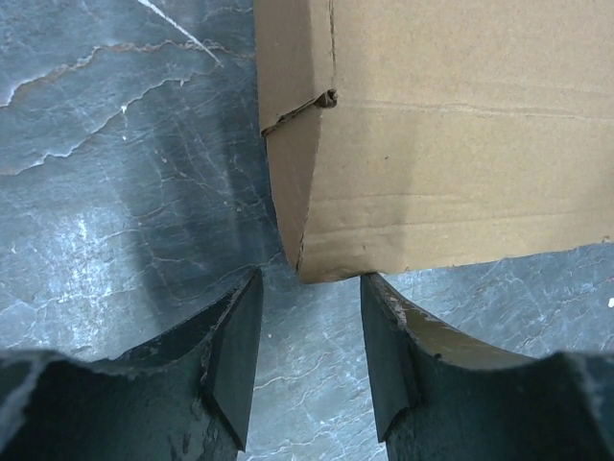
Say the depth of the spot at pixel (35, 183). 122 millimeters
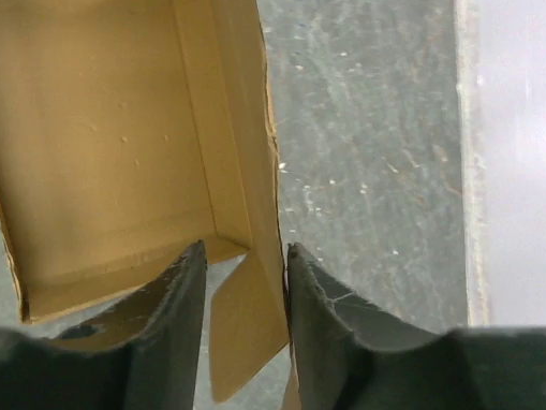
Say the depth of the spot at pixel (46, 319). 323 millimeters
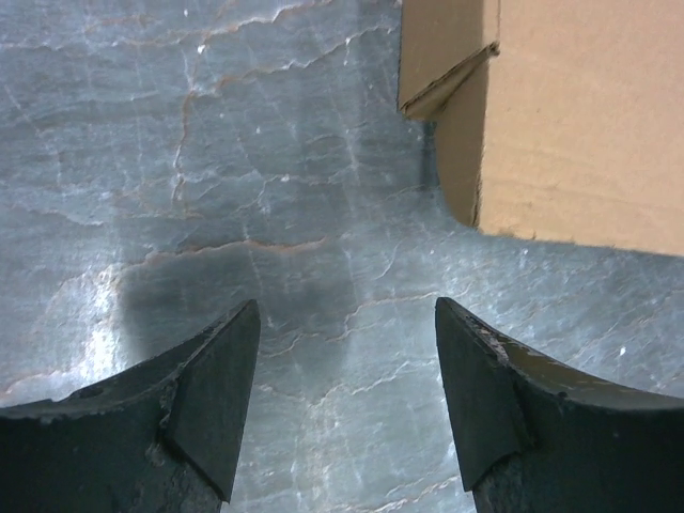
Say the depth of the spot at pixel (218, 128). 163 millimeters
